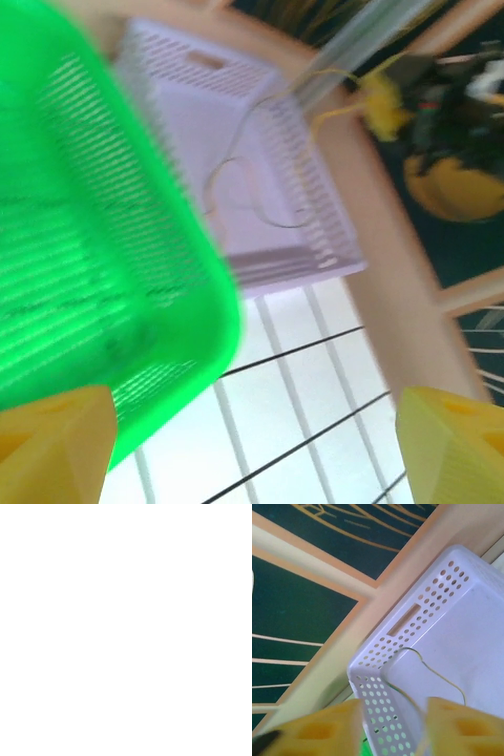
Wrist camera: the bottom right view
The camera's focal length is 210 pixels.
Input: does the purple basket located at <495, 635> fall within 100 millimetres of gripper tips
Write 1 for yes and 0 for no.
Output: 0
